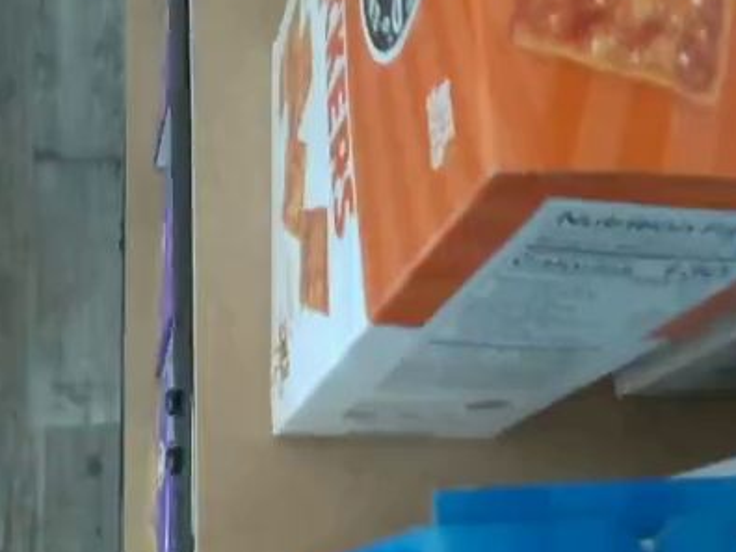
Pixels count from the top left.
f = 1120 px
**Need depth of the spot at 127,67 from the camera. Round it. Reply in plain English.**
I'd say 111 centimetres.

**I need to know which is nearer the camera, the spot at 320,532 or the spot at 43,411. Reply in plain English.**
That would be the spot at 320,532.

**Say whether the spot at 38,99 is located less than 300 centimetres from the camera that shot this. Yes or no?**
yes

**What's the camera's distance to the spot at 84,132? Round it. Reply in plain English.**
114 centimetres from the camera.

